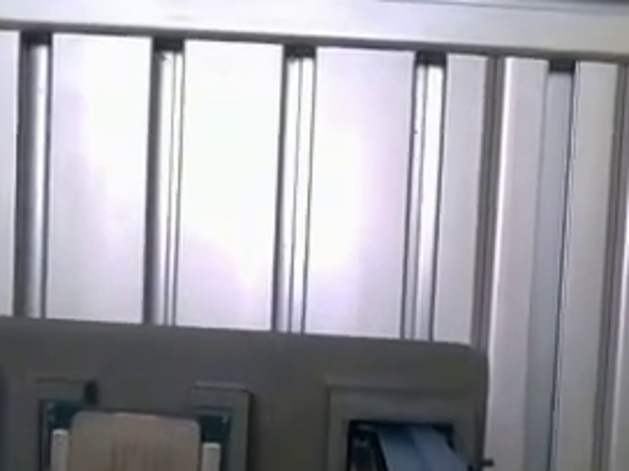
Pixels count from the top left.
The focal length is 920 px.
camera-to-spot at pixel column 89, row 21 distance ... 283 millimetres
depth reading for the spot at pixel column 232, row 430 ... 257 millimetres
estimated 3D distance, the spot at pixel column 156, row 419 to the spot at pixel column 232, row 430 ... 22 millimetres
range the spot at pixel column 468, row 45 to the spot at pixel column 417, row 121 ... 27 millimetres
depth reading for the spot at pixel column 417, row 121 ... 281 millimetres
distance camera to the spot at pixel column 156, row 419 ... 254 millimetres
